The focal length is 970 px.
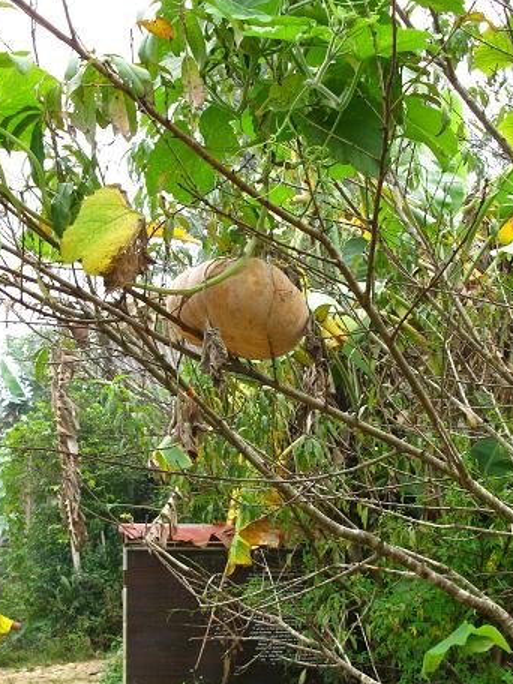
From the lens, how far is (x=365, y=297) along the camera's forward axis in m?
1.38

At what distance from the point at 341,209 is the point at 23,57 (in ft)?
4.95

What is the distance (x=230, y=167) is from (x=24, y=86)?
32 cm

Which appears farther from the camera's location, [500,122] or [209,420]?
[500,122]

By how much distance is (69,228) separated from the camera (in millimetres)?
1254

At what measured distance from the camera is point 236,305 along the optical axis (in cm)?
143

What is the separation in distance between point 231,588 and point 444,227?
3056 mm

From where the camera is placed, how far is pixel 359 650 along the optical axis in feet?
17.5

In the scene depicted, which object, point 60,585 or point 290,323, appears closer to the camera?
point 290,323

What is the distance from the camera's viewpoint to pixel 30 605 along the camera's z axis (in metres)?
12.5

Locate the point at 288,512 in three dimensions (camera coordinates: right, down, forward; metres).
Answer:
(0.15, 0.82, 4.62)

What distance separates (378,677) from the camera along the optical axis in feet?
15.2

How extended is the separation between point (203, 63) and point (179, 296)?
33 cm

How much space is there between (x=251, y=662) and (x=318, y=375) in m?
3.54

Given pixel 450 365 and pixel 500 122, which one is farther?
pixel 500 122

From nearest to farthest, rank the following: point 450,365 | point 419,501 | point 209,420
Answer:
point 209,420 < point 450,365 < point 419,501

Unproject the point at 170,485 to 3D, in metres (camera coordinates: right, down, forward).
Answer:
(-0.48, 0.79, 5.36)

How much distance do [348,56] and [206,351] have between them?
459 mm

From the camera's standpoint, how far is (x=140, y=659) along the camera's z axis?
617cm

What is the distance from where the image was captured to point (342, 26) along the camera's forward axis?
1168 mm

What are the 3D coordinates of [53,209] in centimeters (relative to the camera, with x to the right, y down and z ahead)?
(-27, -18, 130)

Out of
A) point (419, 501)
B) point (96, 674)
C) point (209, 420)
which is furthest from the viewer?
point (96, 674)

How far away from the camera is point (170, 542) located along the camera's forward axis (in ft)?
19.3
